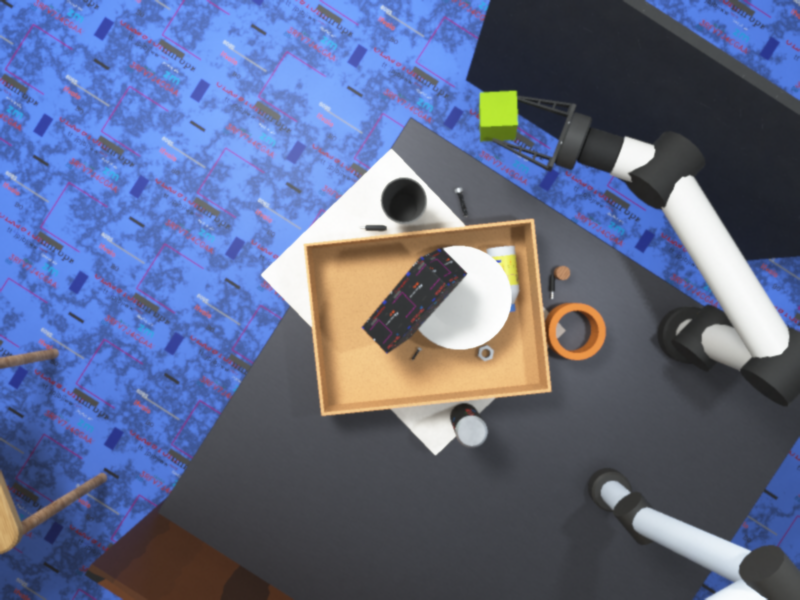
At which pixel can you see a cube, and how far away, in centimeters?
[498,116], 102.4 centimeters

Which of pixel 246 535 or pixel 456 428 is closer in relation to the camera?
pixel 456 428

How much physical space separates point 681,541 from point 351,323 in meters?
0.639

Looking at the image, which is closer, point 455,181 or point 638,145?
point 638,145

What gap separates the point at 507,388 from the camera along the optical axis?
1228 millimetres

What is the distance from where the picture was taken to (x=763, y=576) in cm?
74.1

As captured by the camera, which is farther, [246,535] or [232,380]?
[232,380]

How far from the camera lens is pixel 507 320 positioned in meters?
1.247

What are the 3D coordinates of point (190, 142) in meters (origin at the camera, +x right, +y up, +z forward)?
(-0.593, 0.446, 1.924)

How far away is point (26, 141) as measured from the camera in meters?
1.925

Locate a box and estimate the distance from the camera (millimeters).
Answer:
(414, 299), 1075 millimeters

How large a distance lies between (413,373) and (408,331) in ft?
0.529

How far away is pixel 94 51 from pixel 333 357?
4.216 feet

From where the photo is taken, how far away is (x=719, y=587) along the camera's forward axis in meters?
1.940

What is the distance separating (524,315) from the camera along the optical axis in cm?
124.7

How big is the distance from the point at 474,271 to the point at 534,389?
232mm

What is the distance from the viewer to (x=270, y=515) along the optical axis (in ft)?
4.129

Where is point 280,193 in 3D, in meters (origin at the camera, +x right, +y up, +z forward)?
(-0.338, 0.302, 1.925)

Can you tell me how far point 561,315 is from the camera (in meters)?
1.201
